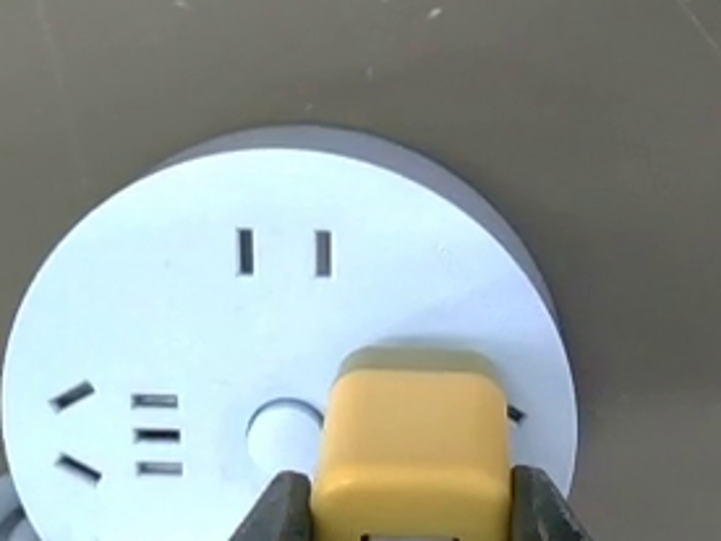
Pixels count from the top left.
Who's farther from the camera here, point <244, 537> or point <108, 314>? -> point <108, 314>
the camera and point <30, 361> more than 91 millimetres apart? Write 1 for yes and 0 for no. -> 1
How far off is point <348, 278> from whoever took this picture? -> 167 millimetres
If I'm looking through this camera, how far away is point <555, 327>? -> 166 millimetres
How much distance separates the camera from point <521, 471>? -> 142 millimetres
